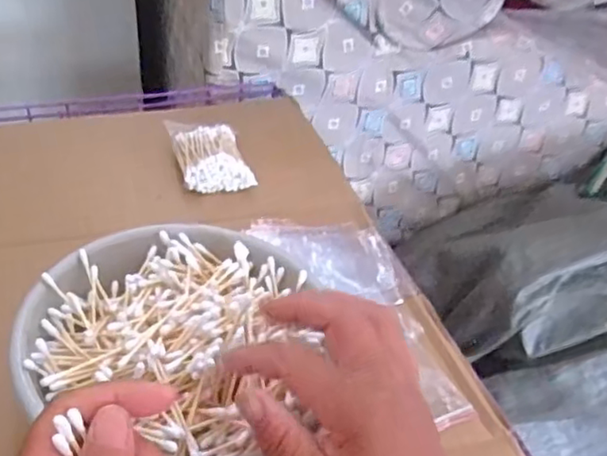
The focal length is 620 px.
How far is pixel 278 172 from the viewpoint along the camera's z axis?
0.611m

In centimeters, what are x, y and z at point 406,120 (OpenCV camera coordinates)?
(13.1, -13.9, 84.7)

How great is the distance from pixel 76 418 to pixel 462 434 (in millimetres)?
262

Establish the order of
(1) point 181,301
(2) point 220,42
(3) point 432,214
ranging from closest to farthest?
(1) point 181,301 → (2) point 220,42 → (3) point 432,214

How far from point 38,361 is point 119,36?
29.21 inches

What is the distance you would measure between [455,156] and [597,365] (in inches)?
12.81

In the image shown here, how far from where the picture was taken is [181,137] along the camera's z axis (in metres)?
0.592

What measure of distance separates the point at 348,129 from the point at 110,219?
0.384 metres

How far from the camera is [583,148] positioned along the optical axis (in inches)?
38.65

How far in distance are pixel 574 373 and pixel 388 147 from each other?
36.4cm

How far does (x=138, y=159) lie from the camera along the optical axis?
0.587m

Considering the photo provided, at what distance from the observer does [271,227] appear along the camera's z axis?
0.527 meters

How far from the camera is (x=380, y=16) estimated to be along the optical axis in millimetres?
742

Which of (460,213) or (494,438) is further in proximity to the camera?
(460,213)

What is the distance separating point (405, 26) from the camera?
767 mm

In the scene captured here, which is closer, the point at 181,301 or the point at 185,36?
the point at 181,301

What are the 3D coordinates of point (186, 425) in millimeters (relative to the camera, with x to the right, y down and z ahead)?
(-64, 107, 327)

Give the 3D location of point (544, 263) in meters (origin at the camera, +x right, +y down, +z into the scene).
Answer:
(0.284, 0.044, 0.786)

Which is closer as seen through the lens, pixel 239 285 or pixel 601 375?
pixel 239 285

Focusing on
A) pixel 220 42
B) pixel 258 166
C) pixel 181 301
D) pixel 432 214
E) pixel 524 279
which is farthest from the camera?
pixel 432 214

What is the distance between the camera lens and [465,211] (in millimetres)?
991

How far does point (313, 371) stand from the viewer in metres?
0.284

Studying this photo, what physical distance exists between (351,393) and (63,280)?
20.9 centimetres
